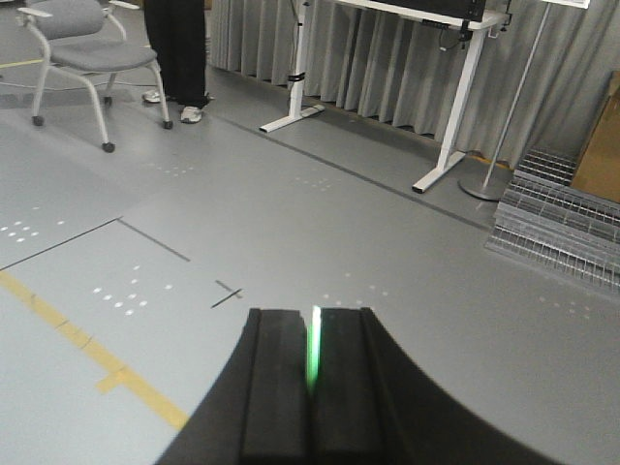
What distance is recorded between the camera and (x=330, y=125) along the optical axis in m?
3.155

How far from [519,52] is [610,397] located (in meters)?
1.875

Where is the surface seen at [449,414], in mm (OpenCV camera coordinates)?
(24, 33, 82)

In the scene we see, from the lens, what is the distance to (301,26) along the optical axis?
2820 mm

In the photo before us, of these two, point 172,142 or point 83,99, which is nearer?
point 172,142

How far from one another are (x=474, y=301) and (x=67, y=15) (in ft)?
7.602

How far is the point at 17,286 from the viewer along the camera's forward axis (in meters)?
1.576

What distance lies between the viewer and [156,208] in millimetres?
2068

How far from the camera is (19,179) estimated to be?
2.136m

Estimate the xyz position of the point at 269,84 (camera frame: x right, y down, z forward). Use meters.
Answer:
(-0.313, -1.034, 3.724)

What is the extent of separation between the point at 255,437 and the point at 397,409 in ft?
0.080

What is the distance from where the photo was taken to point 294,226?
208.0cm

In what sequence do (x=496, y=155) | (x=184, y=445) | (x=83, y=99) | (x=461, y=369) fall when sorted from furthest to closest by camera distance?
1. (x=83, y=99)
2. (x=496, y=155)
3. (x=461, y=369)
4. (x=184, y=445)

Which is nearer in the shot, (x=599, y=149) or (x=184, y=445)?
(x=184, y=445)

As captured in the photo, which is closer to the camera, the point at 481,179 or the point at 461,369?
the point at 461,369

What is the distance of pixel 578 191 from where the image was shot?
2.219 metres

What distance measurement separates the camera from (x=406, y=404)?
8.4cm

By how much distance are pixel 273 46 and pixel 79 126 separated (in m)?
1.542

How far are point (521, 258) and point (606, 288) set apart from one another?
33.4 cm

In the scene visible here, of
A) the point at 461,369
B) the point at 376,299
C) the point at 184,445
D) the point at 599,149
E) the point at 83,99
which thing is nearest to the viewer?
the point at 184,445

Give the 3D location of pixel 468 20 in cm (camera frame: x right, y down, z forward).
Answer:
(68.1, -84.9, 207.4)

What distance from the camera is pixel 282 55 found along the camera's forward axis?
354.5 centimetres

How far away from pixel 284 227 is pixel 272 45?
200.1cm
